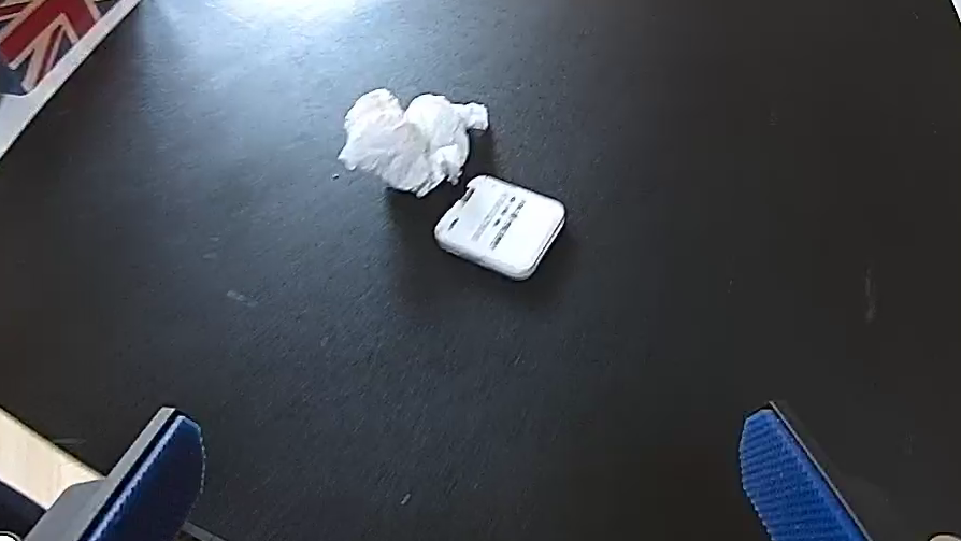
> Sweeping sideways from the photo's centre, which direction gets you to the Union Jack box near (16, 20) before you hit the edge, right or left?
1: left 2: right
1
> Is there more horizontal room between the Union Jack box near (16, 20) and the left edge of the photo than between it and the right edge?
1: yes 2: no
2
